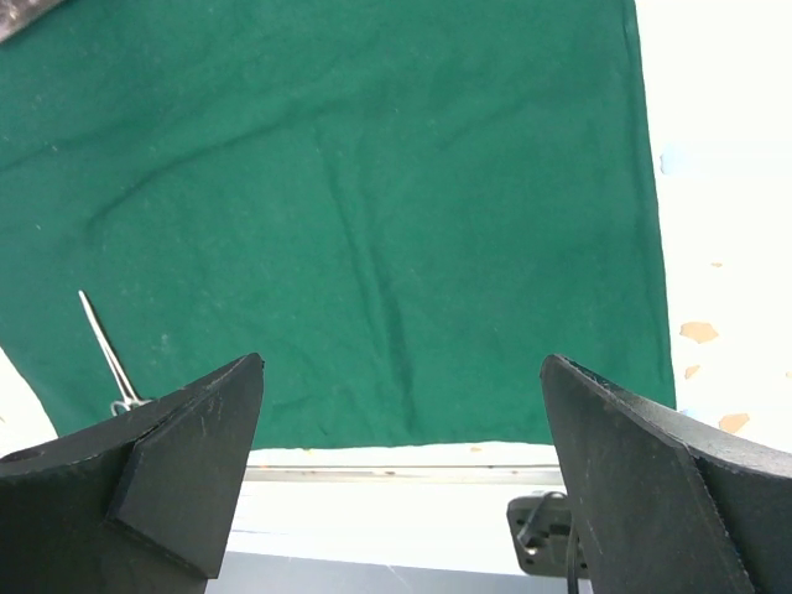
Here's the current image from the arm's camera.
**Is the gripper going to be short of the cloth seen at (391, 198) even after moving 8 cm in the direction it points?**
yes

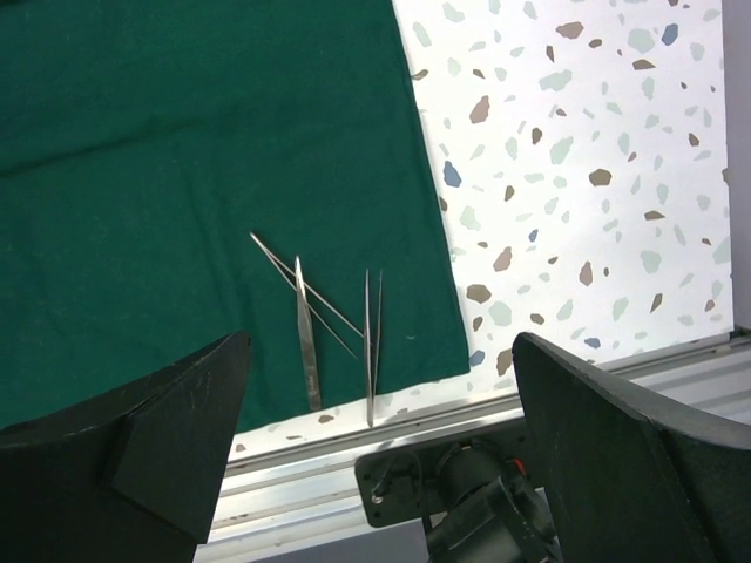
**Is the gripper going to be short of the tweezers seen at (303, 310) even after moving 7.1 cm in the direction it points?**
yes

